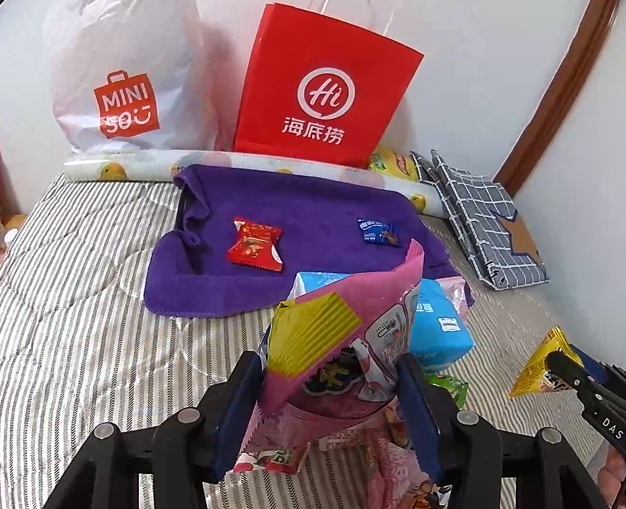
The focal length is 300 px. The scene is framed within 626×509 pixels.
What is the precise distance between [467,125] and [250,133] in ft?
1.636

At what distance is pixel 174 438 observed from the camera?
6.0cm

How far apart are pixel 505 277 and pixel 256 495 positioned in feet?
1.534

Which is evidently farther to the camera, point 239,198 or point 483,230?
point 483,230

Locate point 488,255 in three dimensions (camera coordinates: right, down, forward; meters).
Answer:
(0.284, -0.003, 0.427)

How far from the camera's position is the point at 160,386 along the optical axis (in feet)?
0.624

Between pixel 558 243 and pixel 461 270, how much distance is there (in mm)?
381

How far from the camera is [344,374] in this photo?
0.099m

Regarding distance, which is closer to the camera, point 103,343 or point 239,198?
point 103,343

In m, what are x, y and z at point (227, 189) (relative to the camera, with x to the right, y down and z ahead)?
(-0.116, -0.089, 0.387)

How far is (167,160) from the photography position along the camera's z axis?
0.357 meters

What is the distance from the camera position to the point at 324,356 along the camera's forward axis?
0.292ft

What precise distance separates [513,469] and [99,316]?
0.294 meters

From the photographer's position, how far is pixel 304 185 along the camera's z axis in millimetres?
427

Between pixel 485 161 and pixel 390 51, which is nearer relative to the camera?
pixel 390 51

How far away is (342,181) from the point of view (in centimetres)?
44.8

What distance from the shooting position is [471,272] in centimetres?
44.9

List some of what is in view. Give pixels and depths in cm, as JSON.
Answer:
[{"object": "red candy packet", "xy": [255, 244], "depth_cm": 30.0}, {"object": "blue candy packet", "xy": [378, 233], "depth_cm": 40.3}, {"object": "purple towel", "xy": [313, 224], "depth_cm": 39.5}, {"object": "red paper bag", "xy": [323, 92], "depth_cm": 39.6}]
